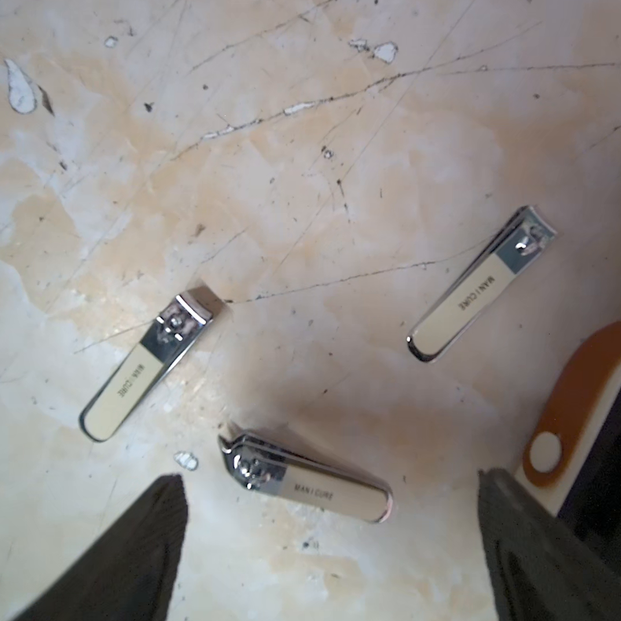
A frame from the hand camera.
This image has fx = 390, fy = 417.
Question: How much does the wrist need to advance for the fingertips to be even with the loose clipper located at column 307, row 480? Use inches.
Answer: 1.1 inches

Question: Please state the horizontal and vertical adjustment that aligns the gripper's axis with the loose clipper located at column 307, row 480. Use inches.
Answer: left: 0.3 inches, down: 1.0 inches

